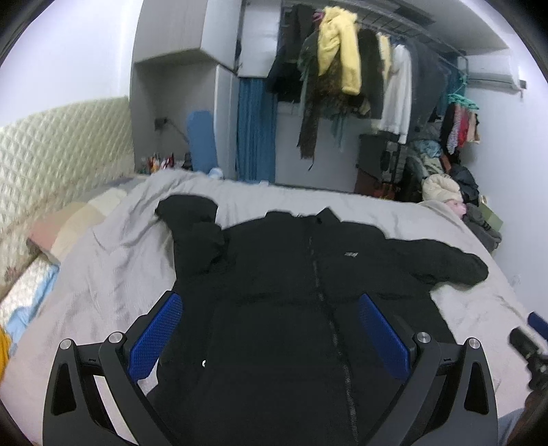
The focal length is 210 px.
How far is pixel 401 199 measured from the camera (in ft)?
5.856

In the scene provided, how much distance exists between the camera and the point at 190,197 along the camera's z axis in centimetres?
53.2

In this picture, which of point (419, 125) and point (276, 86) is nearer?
point (419, 125)

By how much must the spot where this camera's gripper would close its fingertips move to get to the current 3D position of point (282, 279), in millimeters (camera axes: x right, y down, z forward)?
(26, 65, 300)

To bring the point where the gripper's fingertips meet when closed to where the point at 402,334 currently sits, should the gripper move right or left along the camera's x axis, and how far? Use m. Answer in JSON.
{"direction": "right", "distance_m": 0.055}

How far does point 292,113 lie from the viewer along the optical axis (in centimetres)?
201.0

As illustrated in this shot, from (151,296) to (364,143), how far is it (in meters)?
2.370

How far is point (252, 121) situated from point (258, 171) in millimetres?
553

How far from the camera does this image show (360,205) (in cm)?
88.0

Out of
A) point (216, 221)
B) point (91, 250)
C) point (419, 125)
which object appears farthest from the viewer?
point (419, 125)

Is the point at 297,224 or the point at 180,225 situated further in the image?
the point at 297,224

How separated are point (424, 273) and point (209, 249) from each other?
20.81 inches

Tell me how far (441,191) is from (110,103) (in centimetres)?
249.9

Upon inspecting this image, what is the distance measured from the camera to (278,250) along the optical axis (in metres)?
0.510

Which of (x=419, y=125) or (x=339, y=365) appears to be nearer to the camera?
(x=339, y=365)

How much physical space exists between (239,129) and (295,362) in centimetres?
218.8

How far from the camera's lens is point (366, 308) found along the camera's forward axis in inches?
3.84

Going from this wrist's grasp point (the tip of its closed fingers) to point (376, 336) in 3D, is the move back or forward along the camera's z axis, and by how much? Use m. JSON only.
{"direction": "back", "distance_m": 0.049}

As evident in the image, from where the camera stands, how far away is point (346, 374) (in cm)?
23.6

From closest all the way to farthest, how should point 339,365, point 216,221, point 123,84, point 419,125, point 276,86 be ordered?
point 339,365
point 216,221
point 123,84
point 419,125
point 276,86

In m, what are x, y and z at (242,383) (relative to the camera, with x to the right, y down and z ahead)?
(-0.037, 0.209, 0.234)

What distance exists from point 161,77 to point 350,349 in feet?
5.871

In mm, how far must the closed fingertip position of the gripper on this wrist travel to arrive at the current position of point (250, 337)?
225

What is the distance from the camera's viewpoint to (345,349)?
0.914 ft

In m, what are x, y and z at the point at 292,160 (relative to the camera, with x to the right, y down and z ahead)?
(0.261, -0.799, 2.315)

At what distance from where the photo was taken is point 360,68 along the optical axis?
92.2cm

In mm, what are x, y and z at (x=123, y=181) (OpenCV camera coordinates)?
(-678, -229, 794)
